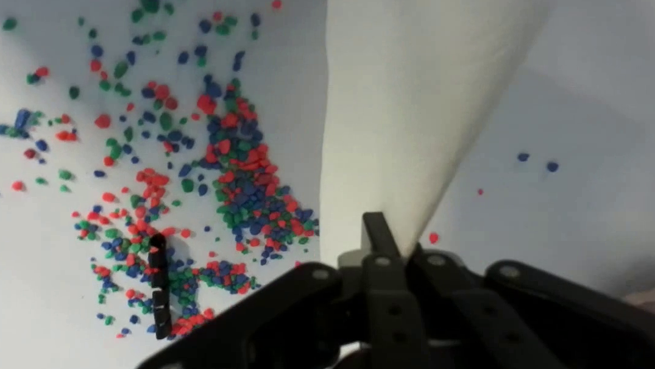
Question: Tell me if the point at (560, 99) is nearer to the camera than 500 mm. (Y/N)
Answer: Y

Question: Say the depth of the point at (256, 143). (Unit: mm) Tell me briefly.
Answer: Approximately 272 mm.

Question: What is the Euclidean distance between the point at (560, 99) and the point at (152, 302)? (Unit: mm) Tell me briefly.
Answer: About 300 mm.

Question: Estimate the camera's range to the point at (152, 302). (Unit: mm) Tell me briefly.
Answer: 298 mm from the camera.

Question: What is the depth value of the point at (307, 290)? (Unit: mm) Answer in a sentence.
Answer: The camera is 112 mm from the point at (307, 290).

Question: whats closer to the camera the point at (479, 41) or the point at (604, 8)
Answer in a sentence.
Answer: The nearer one is the point at (479, 41).

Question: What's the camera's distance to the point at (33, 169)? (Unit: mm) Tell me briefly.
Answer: About 257 mm.

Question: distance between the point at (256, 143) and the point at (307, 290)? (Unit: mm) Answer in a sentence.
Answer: That's roughly 172 mm.

